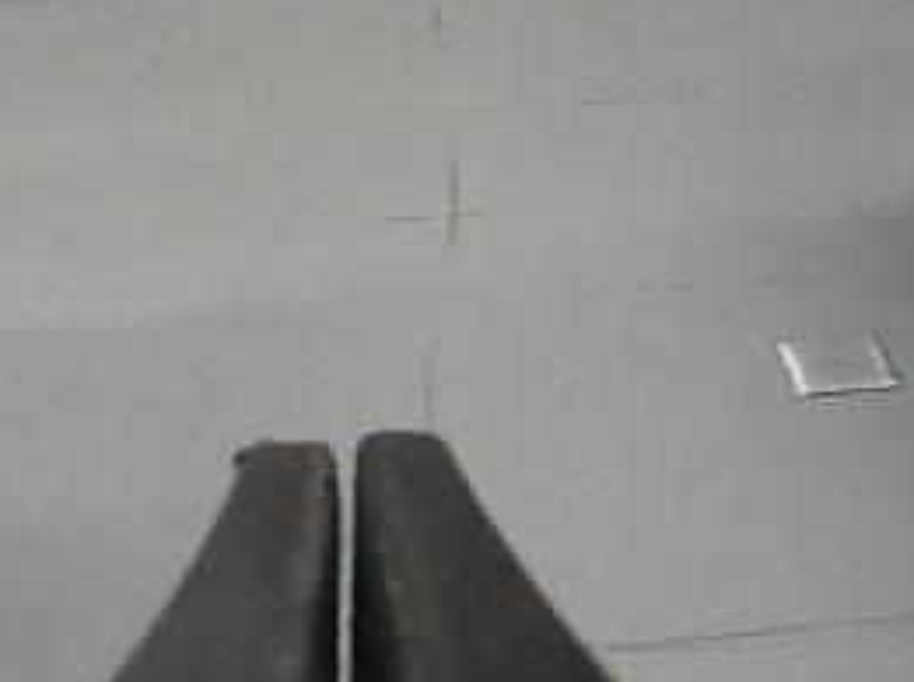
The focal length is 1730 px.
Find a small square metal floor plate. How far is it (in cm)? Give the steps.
Pixel: (845, 361)
Endpoints: (787, 369), (888, 362)
Span in the image = √((888 - 787)² + (369 - 362)²) = 101 px
Real span ≈ 11.5 cm
Distance from the camera = focal length · real span / span in the image = 1730 · 11.5 / 101 = 197.0 cm
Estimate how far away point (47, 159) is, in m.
2.979
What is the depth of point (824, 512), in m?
1.735
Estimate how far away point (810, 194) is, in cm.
242.9
